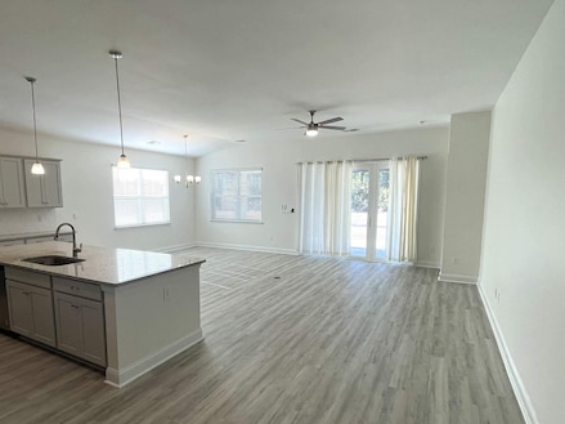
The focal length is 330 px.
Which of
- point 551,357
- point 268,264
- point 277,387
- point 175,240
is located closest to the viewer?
point 551,357

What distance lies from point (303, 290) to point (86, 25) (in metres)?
4.35

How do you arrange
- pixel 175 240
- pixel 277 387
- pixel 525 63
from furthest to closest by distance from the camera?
pixel 175 240 > pixel 525 63 > pixel 277 387

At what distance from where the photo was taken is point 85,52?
10.7ft

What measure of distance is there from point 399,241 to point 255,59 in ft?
17.2

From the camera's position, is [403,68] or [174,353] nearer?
[174,353]

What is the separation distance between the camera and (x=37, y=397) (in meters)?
2.34

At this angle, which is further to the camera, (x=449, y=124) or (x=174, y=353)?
(x=449, y=124)

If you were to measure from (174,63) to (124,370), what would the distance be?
3.05 m

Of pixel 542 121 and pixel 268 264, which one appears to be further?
pixel 268 264

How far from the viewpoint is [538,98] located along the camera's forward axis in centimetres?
279

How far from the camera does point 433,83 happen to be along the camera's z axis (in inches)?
166

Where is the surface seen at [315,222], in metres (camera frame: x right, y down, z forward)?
(0.79, 0.30, 8.27)

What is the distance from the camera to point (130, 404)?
7.56ft

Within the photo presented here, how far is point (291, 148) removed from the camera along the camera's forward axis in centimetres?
852

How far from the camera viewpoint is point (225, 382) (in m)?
2.65

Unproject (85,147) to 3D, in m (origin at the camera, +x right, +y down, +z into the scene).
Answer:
(-4.29, -1.36, 6.92)

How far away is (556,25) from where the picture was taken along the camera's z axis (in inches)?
96.5

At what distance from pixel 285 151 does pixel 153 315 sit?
636 cm

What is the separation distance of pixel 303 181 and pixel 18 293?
6276mm

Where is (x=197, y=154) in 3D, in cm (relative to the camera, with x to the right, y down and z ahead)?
(-248, -161, 937)

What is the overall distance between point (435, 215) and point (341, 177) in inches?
85.6

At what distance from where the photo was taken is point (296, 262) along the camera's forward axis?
7.58 meters
